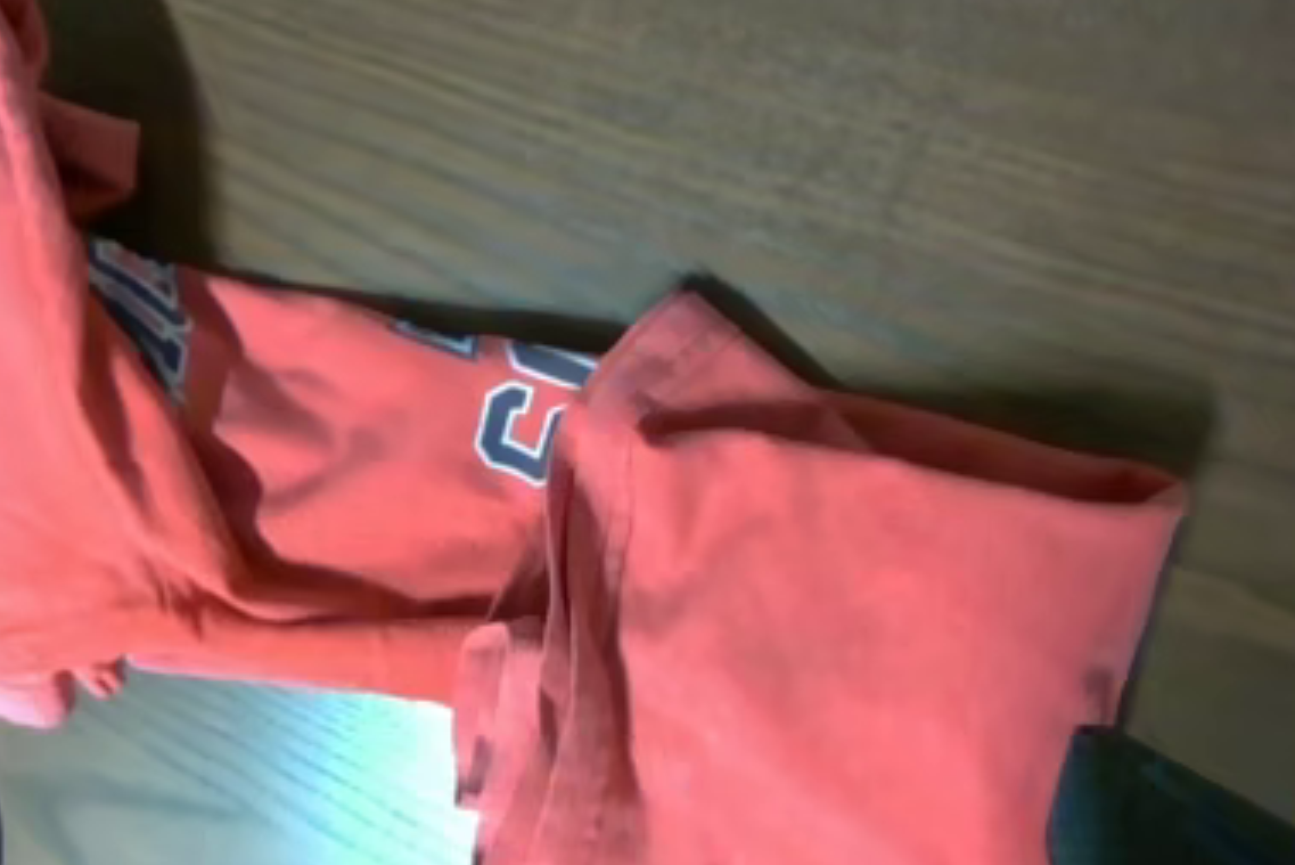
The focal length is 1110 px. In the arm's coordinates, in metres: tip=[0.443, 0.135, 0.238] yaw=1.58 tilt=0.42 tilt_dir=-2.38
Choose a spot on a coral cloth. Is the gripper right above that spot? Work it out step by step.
Coral cloth: at (134, 459)
Spot straight below the gripper: (754, 448)
Offset right in the image ≈ -0.190 m
Offset up in the image ≈ -0.012 m
Image right, in the arm's axes = (cos(yaw), sin(yaw)) = (cos(1.58), sin(1.58)) = (-0.009, 1.000)
Image up, in the arm's axes = (-sin(yaw), cos(yaw)) = (-1.000, -0.009)
Move = offset right × image right + offset up × image up = -0.190 × (-0.009, 1.000) + (-0.012) × (-1.000, -0.009) = (0.014, -0.190) m
Target = tip + move = (0.443, 0.135) + (0.014, -0.190) = (0.457, -0.055) m
Distance to move = √(0.014² + (-0.190)²) = 0.191 m
Lined up (within 0.02 m)? 0.191 ≥ 0.02, so no
